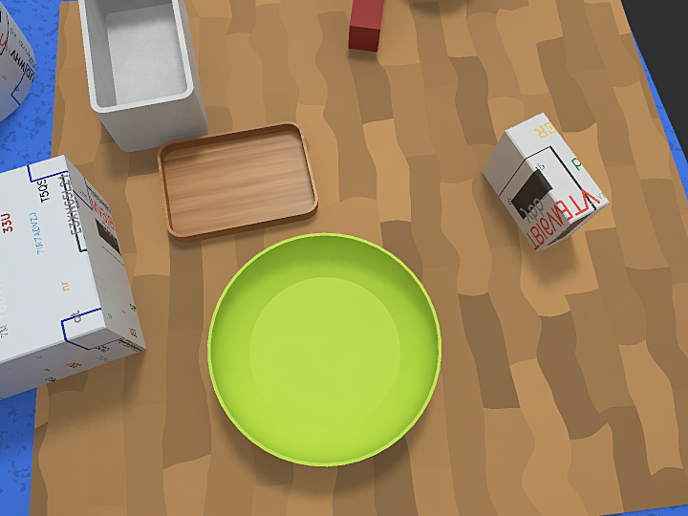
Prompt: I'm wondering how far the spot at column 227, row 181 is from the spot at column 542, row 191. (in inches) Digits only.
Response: 7

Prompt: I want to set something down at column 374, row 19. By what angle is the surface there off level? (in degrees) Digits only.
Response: 0

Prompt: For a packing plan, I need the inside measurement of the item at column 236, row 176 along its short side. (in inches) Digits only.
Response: 2

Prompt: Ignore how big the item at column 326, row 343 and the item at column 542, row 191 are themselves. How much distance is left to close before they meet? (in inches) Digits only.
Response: 3

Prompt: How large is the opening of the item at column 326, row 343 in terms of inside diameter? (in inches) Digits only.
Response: 4

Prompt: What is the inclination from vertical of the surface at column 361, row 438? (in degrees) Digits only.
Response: 49

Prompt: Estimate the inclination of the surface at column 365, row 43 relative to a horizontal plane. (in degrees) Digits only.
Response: 90

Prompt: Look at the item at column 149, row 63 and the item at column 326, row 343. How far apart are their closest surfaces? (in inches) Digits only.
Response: 4

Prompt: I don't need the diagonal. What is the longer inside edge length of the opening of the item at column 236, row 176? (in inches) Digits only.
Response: 3

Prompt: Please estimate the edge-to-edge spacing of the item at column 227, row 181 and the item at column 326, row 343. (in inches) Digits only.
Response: 1

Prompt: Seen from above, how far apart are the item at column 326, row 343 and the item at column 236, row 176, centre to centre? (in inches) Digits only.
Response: 4

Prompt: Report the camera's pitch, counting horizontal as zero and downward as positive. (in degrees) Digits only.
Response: 71

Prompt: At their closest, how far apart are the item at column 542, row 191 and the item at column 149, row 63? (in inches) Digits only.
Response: 7

